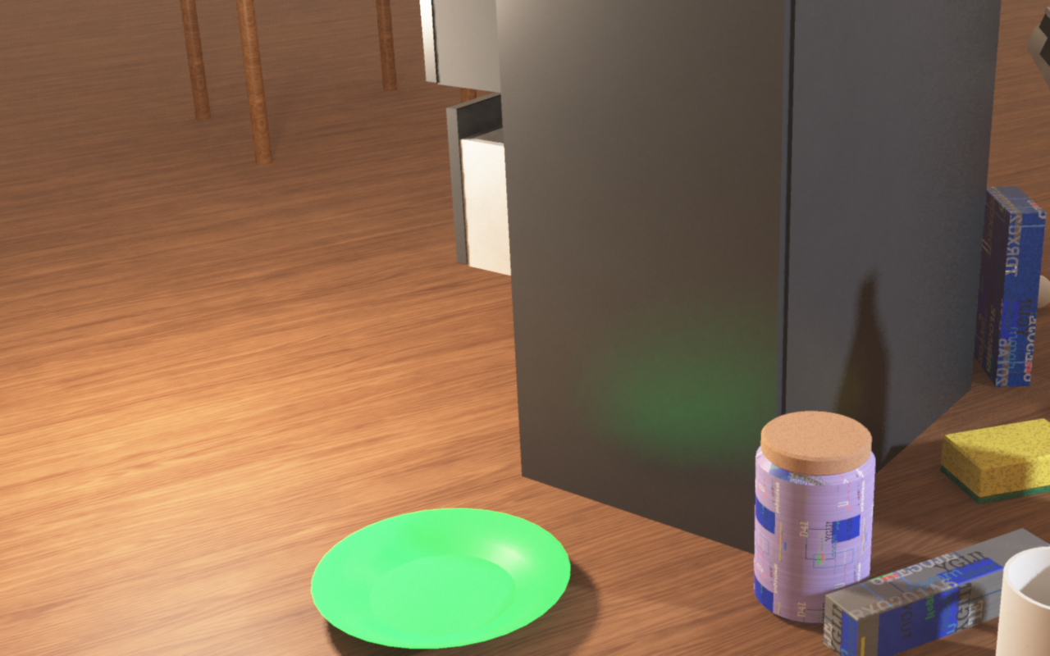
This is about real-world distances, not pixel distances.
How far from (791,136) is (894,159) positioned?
18.7 centimetres

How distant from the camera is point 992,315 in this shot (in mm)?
1446

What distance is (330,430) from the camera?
4.688 feet

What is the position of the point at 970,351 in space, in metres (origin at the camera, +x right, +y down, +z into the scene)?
(0.444, 0.023, 1.423)

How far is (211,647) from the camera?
1089 millimetres

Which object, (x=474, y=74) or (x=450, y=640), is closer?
(x=450, y=640)

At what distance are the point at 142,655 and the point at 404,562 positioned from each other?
0.726 ft

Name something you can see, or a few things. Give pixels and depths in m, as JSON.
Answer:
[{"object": "plate", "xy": [440, 578], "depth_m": 1.156}, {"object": "sponge", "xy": [999, 461], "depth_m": 1.227}]

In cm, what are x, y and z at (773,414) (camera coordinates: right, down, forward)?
(19.5, 6.8, 111.6)

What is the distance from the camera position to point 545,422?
4.191ft

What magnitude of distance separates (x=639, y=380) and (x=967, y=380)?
1.390ft

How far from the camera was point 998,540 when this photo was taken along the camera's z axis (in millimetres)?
1096

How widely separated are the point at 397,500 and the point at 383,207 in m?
0.897

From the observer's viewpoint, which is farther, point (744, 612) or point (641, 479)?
point (641, 479)

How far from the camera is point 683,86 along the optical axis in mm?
1069

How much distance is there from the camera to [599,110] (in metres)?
1.126

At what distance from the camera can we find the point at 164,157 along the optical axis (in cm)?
244.7

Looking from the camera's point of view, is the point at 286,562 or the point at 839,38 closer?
the point at 839,38
